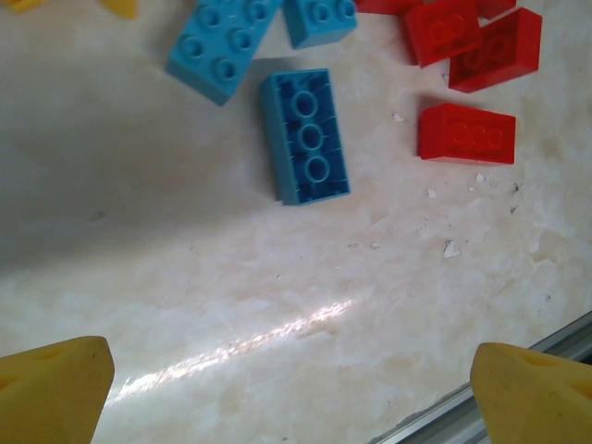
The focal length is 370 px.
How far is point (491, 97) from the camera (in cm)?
26.1
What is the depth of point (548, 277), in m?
0.30
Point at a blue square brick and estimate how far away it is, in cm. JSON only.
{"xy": [317, 22], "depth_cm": 17.7}
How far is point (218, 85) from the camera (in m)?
0.16
